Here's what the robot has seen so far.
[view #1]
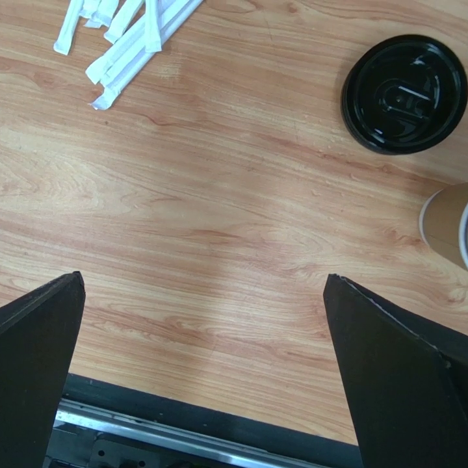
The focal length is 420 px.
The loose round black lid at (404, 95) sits 28 cm from the gripper's fingertips.
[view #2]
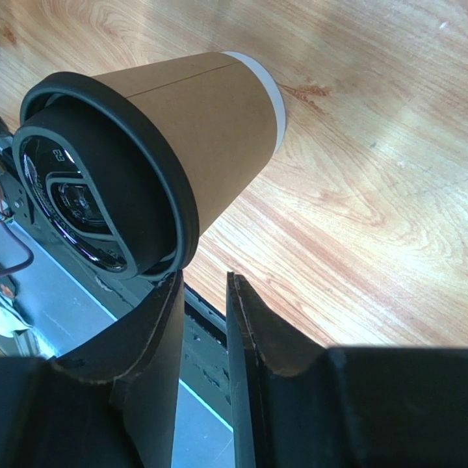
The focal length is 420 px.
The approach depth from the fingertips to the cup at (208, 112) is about 6 cm.
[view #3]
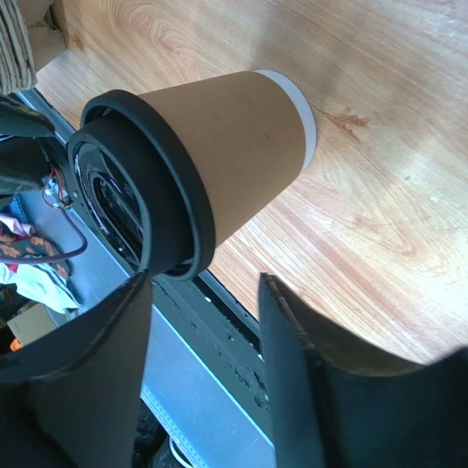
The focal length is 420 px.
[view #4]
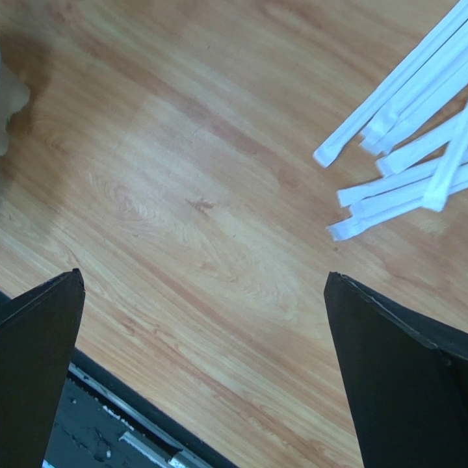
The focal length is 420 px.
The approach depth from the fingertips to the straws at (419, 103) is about 17 cm.
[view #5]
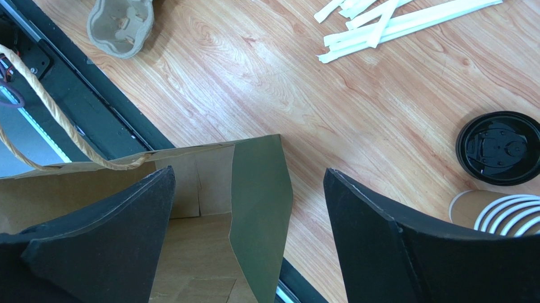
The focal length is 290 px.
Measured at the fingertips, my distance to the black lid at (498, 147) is 38 cm.
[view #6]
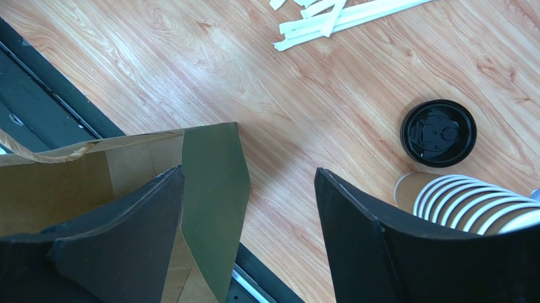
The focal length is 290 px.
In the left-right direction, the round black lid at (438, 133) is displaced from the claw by 26 cm right.
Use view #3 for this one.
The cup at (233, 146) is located 6 cm from the end effector's fingertips.
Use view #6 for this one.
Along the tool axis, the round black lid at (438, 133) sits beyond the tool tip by 18 cm.
